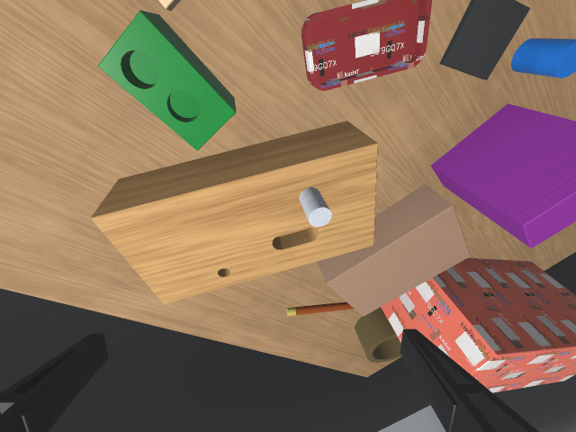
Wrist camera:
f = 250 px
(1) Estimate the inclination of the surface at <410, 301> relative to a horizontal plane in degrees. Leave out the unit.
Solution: 90
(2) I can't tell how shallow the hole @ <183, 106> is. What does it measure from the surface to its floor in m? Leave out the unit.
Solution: 0.010
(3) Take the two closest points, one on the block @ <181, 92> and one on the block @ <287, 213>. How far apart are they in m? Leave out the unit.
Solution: 0.022
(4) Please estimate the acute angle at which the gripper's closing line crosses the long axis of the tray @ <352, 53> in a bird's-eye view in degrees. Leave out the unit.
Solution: 12
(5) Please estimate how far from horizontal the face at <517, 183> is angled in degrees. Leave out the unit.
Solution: 90
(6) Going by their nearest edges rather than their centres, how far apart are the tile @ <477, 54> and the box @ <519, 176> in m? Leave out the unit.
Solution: 0.043
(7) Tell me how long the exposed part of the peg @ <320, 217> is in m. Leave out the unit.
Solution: 0.027
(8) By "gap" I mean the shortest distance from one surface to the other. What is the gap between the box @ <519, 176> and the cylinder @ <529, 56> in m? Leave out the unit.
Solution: 0.027
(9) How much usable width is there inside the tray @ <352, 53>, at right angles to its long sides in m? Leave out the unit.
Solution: 0.040
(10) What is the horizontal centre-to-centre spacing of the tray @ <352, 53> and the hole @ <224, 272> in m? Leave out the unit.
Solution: 0.209
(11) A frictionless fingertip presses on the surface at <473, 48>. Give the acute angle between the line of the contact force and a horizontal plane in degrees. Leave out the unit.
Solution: 90
